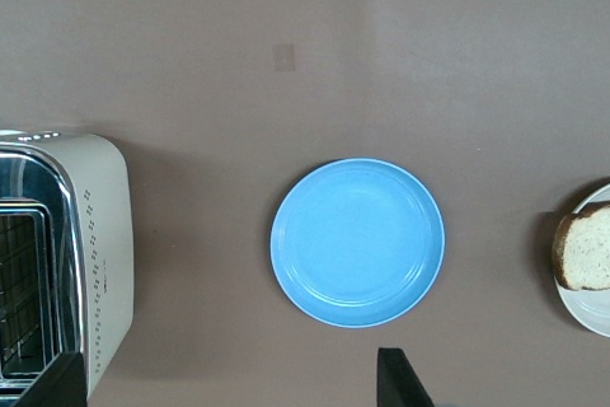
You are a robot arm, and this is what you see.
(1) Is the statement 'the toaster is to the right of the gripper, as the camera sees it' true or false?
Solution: False.
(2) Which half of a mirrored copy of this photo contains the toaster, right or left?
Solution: Right.
